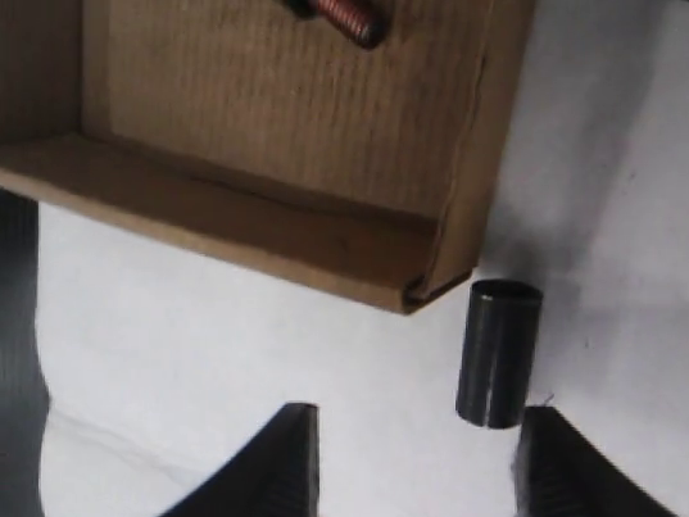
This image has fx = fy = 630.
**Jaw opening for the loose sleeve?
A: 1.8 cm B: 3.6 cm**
A

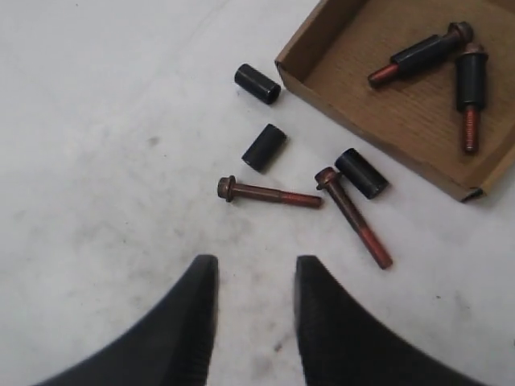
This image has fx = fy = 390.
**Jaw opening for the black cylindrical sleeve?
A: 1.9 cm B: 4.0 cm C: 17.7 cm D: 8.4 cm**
A

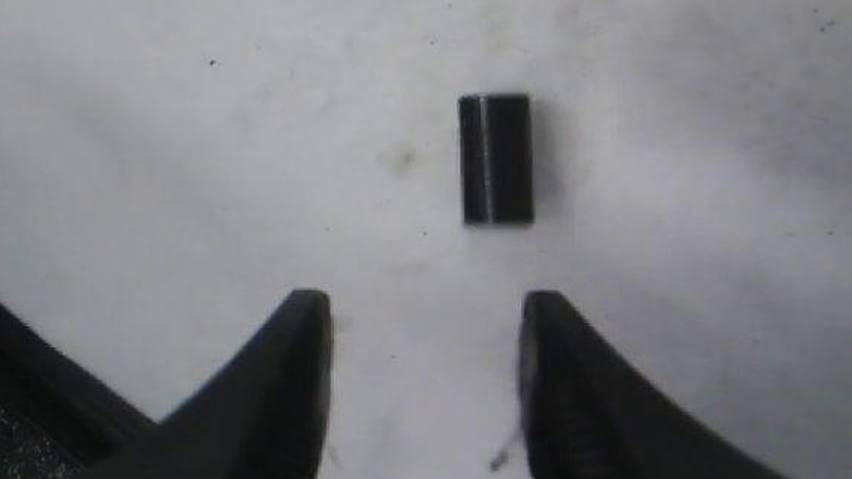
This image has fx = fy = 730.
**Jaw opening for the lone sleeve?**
1.8 cm

